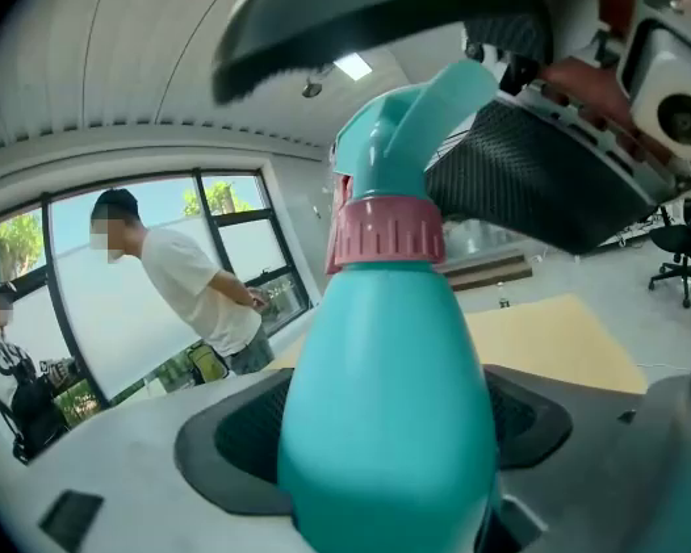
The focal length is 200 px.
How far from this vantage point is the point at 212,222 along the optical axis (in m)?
2.145

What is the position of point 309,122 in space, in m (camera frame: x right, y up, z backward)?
(-0.595, 2.206, -2.468)

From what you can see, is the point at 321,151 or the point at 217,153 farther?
the point at 321,151

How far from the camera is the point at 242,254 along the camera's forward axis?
2.429 meters

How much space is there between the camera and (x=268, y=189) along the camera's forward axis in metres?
2.761

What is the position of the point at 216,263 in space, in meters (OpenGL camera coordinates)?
(-1.509, 0.146, -2.171)

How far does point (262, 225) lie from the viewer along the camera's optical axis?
2731 millimetres

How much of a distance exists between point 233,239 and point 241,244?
0.389 feet

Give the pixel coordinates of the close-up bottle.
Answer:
(386, 438)

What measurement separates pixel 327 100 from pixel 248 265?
2.350m

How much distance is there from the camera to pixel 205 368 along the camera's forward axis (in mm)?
1592

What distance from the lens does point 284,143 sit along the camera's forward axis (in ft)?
8.890

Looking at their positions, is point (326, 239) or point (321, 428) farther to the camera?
point (326, 239)

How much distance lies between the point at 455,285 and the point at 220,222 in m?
3.122

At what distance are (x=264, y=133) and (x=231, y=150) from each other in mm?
558

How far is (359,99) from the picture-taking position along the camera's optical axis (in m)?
2.187

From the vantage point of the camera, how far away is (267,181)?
272.5 cm

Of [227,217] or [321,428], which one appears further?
[227,217]
